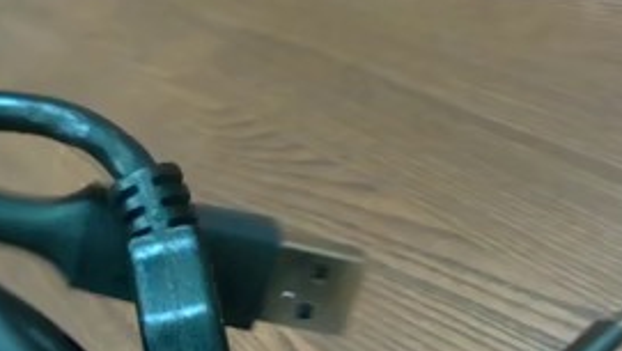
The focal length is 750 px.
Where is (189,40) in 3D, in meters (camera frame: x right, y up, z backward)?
(-0.126, 0.138, -0.759)

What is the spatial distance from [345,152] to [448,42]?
13.1cm

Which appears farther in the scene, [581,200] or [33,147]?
[33,147]

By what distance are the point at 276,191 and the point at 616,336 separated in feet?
0.854

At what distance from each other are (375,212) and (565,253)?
12.9 centimetres

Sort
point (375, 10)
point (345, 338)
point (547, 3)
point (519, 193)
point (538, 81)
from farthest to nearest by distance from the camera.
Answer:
point (375, 10)
point (547, 3)
point (538, 81)
point (519, 193)
point (345, 338)

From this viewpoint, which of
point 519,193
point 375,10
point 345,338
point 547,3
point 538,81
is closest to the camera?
point 345,338

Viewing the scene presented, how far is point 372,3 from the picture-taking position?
69.5 cm

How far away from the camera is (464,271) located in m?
0.480

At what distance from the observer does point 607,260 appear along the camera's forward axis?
0.456 m

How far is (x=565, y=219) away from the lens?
0.483 meters

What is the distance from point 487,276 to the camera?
18.64 inches

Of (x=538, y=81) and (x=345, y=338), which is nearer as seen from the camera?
(x=345, y=338)

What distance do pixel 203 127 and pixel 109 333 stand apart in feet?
0.682

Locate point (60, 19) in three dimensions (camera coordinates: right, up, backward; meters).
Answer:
(-0.306, 0.190, -0.885)

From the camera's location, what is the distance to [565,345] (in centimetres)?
42.9

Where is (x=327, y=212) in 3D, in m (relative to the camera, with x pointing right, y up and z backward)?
(0.010, -0.027, -0.548)

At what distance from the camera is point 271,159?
604mm

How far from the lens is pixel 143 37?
0.792m

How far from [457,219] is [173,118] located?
296 millimetres

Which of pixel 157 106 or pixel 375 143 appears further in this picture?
pixel 157 106

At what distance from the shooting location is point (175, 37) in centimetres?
77.0

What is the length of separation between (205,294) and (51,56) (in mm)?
817
